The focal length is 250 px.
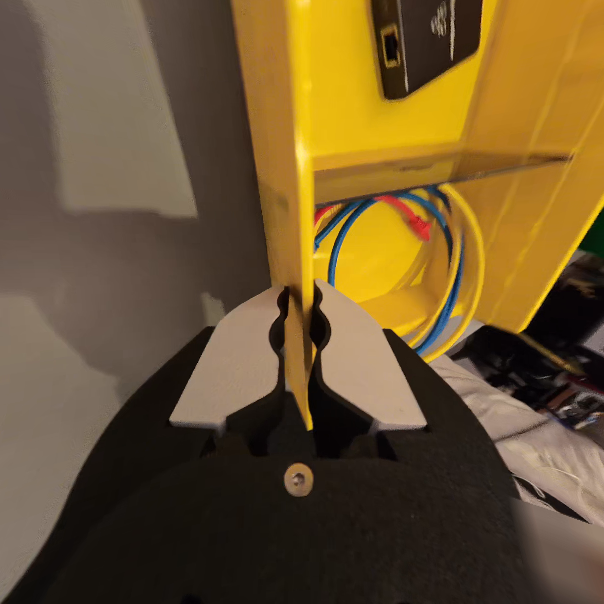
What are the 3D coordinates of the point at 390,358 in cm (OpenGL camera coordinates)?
(2.9, -1.8, -8.2)

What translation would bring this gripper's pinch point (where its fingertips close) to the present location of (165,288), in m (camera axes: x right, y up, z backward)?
(-0.096, 0.001, -0.038)

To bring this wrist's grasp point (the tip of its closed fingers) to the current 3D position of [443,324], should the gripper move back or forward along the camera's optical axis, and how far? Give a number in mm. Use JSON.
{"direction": "forward", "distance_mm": 112}

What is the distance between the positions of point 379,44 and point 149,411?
21.2cm

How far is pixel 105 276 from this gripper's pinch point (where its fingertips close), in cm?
12.5

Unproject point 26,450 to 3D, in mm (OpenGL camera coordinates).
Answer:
(-220, -119, -203)

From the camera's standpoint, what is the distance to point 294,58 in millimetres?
71

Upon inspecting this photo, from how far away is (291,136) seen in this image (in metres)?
0.085

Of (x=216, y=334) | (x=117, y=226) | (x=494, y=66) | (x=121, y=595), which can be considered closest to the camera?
(x=121, y=595)

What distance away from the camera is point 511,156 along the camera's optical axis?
18.9cm

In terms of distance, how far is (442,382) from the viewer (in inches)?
2.94

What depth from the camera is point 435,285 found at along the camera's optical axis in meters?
0.262

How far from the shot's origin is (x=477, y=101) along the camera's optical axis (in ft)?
0.633

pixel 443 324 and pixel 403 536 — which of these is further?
pixel 443 324

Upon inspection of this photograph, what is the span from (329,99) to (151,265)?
0.507 ft

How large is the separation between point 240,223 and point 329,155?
76 mm

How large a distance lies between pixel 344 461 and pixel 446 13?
0.218m

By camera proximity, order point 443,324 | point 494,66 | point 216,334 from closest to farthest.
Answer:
point 216,334, point 494,66, point 443,324

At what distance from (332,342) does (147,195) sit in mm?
140

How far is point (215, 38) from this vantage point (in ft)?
0.414

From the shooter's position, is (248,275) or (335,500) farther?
(248,275)

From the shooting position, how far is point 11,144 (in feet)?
0.385

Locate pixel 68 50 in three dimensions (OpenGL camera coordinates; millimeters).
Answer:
(-101, 109, -110)

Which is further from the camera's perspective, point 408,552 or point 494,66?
point 494,66

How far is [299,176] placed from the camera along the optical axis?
0.291 ft

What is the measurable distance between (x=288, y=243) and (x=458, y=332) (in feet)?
0.727

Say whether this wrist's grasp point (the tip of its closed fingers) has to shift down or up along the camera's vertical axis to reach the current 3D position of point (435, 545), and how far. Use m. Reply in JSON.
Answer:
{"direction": "down", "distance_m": 0.049}
